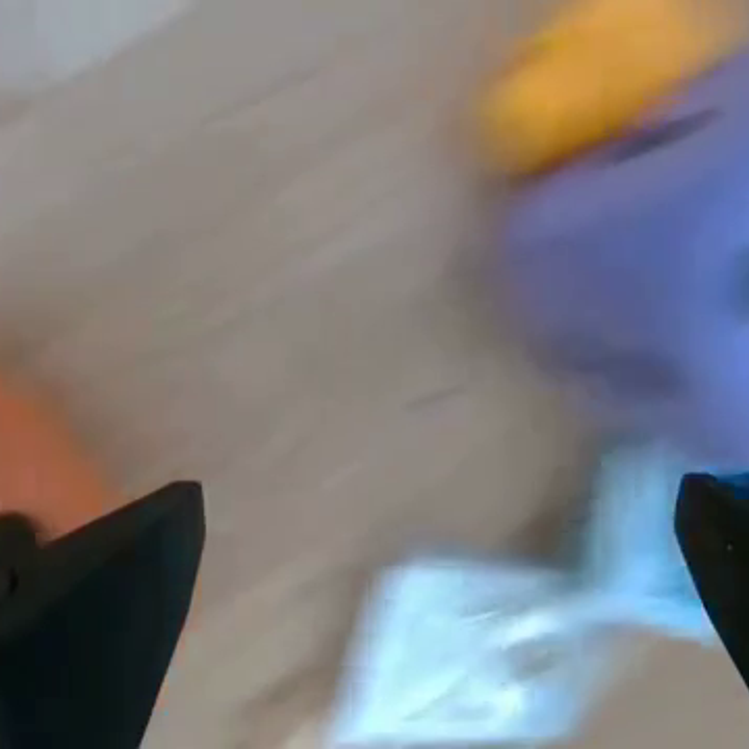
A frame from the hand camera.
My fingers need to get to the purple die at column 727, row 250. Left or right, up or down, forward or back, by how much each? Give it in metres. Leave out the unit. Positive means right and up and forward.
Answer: (+0.059, +0.035, +0.035)
